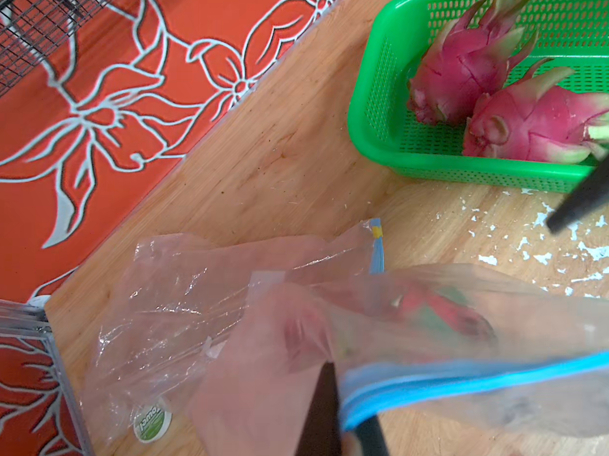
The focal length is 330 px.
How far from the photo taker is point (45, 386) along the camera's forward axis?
561 mm

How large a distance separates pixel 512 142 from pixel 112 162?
0.570 meters

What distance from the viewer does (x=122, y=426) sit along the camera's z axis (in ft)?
1.525

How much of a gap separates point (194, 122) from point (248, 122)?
103 mm

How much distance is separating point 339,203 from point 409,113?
16.3 cm

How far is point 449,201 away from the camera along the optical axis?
0.399 m

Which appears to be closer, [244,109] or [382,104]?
[382,104]

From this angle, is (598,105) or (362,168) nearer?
(598,105)

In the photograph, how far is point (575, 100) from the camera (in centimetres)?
28.8

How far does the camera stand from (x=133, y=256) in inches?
22.00

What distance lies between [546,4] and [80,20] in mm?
587

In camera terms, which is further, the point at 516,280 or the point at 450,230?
the point at 450,230

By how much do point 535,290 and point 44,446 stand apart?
0.637m

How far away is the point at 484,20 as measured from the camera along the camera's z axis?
1.144 feet

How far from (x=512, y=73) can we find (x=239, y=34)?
44.1cm

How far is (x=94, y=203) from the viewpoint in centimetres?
57.3

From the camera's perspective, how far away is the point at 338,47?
0.560 meters

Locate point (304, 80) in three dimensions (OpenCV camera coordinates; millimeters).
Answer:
(3, -246, 561)

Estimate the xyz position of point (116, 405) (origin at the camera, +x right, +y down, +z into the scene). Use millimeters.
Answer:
(-240, 212, 478)

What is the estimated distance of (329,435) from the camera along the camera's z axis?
0.237 feet

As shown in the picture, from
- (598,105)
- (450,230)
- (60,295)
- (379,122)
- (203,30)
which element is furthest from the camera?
(60,295)

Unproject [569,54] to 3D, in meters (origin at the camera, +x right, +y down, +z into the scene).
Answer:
(0.358, -0.220, 0.389)

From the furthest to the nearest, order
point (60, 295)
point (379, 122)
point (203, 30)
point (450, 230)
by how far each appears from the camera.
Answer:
1. point (60, 295)
2. point (203, 30)
3. point (379, 122)
4. point (450, 230)
